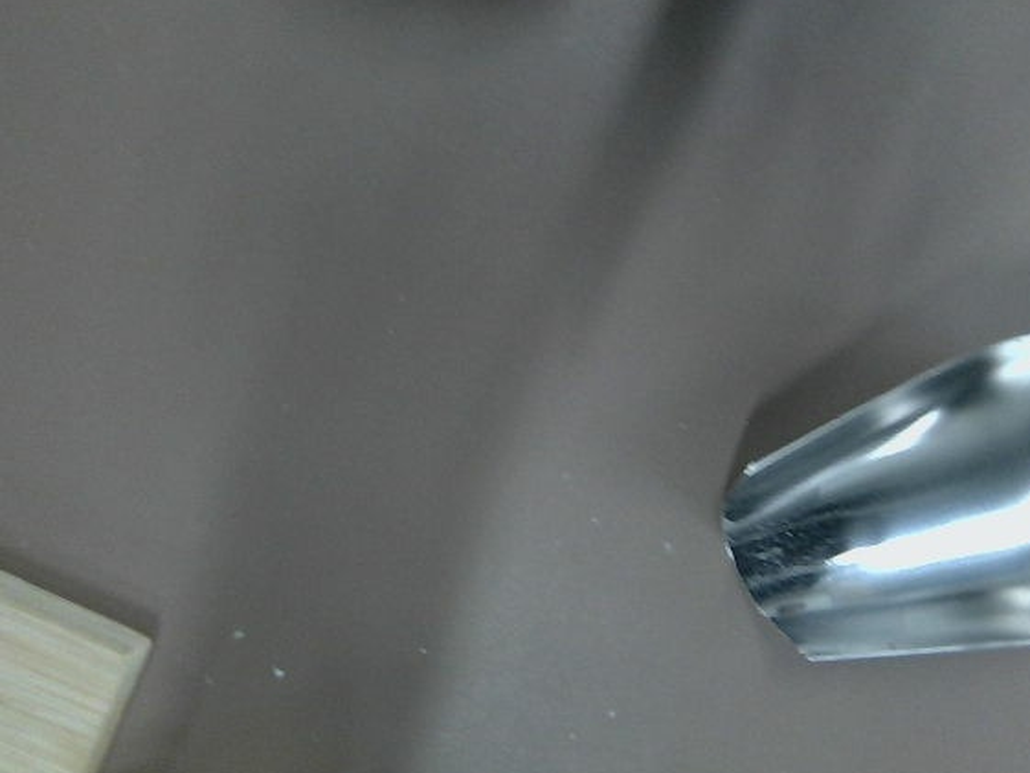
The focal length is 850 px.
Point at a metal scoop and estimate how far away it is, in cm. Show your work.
Location: (955, 522)
Endpoints: (942, 365), (964, 650)
Size in the image = sqrt((964 - 942)^2 + (650 - 365)^2) = 286 px
True size: about 9.3 cm
Depth = focal length * true size / size in the image = 850 * 9.3 / 286 = 27.6 cm
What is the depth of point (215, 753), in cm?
30.1
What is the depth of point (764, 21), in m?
0.280
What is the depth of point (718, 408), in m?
0.290
